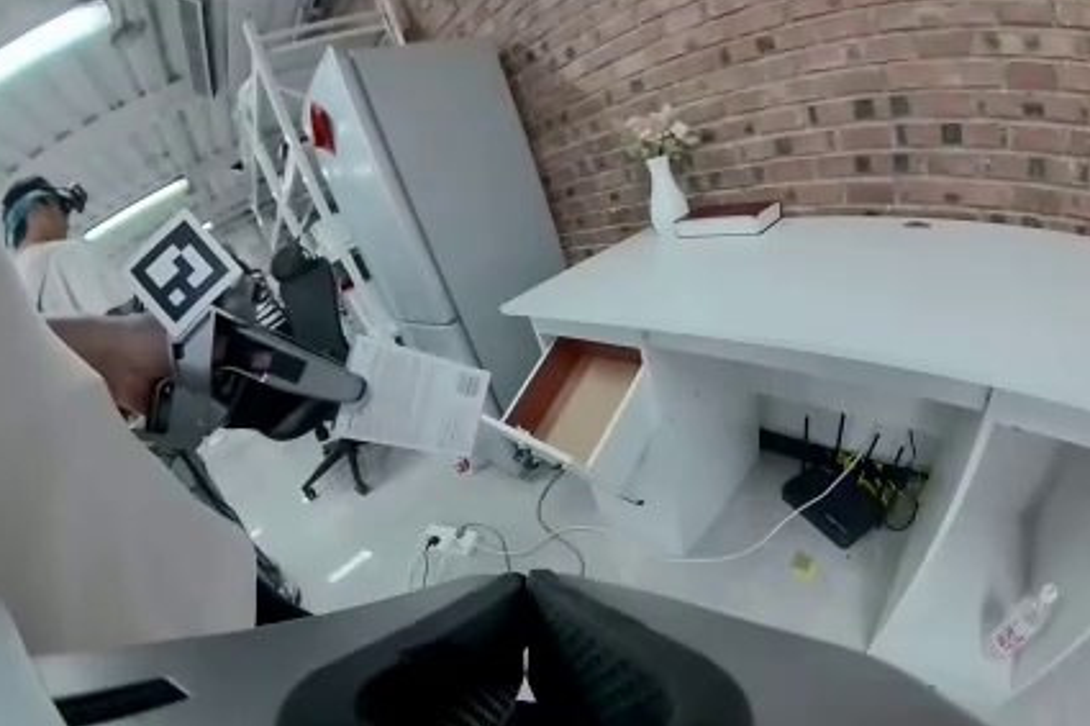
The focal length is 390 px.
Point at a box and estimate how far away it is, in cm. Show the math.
Pixel: (411, 404)
Endpoints: (403, 449), (424, 352)
Apparent size = sqrt((424 - 403)^2 + (449 - 352)^2) = 99 px
Physical size ≈ 8.9 cm
Distance from the camera = focal length * physical size / apparent size = 390 * 8.9 / 99 = 35.1 cm
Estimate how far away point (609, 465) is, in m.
0.719
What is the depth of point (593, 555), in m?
1.182
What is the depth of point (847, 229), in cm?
65.6
